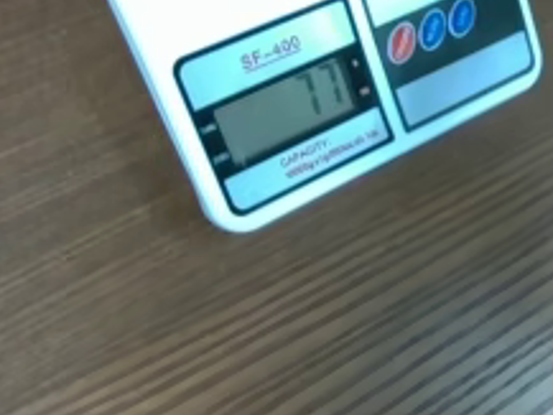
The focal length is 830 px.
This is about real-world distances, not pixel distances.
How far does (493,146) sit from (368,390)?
11.2 centimetres

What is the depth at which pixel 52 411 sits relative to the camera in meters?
0.275

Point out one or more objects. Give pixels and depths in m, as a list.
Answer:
- grey display (294, 103): 0.283 m

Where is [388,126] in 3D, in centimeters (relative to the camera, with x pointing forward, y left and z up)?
(30.0, -4.1, 3.0)

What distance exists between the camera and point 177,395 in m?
0.289

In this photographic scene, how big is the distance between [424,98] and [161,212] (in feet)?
0.340

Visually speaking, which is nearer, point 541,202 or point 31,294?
point 31,294

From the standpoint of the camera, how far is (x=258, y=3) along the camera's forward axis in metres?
0.275

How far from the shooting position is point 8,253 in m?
0.270

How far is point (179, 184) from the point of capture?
11.37 inches

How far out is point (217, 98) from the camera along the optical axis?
10.72 inches

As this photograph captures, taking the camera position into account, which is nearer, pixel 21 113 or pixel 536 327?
pixel 21 113

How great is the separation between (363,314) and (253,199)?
6.7cm

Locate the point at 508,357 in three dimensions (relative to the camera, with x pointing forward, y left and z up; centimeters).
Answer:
(33.7, -9.8, -6.3)

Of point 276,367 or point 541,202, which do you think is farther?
point 541,202

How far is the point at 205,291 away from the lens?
29.2cm

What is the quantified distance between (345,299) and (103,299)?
0.287 ft

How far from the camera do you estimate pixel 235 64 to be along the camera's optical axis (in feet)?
0.897
